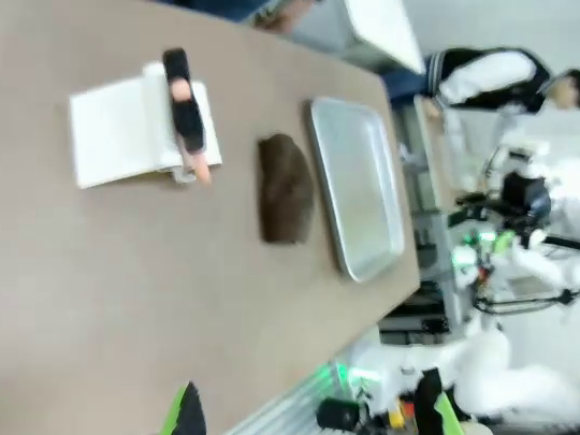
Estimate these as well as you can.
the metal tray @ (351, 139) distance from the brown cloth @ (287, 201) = 0.327 m
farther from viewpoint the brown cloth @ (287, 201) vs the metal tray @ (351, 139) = the metal tray
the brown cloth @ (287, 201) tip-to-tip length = 0.163 m
